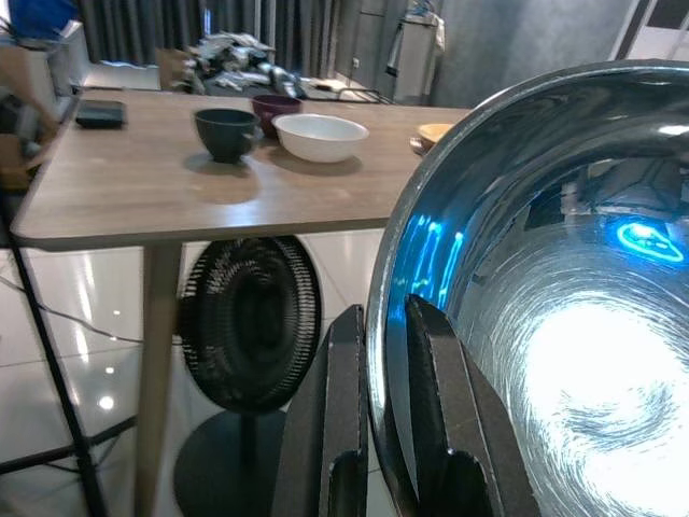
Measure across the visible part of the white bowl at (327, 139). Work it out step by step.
True size: about 12.6 cm
Edge pixels: (277, 134), (360, 143)
Size in the image = sqrt((360 - 277)^2 + (143 - 134)^2) = 83 px
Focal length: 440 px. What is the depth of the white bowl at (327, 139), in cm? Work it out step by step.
Distance from the camera = focal length * true size / size in the image = 440 * 12.6 / 83 = 66.8 cm
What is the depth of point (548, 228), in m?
0.134
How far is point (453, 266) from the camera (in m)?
0.117
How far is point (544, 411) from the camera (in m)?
0.118
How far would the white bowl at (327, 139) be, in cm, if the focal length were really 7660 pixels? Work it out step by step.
Distance from the camera = focal length * true size / size in the image = 7660 * 12.6 / 83 = 1162.8 cm
